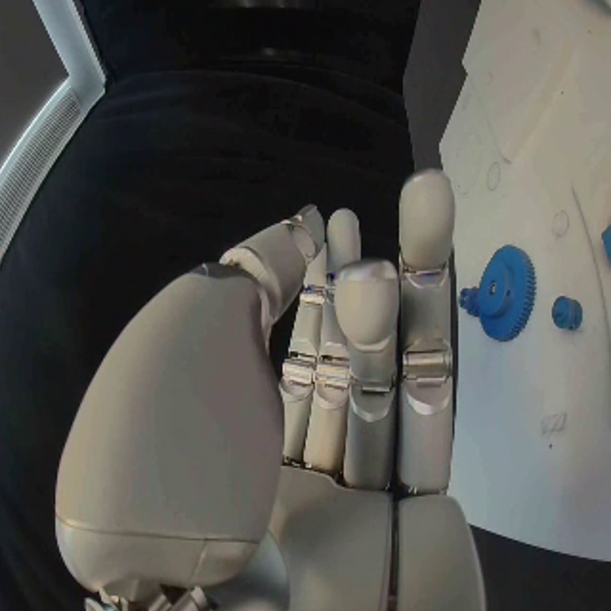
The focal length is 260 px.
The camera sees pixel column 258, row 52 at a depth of 40.5 inches.
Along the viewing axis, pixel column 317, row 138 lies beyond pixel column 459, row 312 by 23.3 inches.
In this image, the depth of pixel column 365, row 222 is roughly 29.8 inches.
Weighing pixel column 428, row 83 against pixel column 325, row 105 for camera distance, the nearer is pixel column 428, row 83.
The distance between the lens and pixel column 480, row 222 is 9.5 inches.
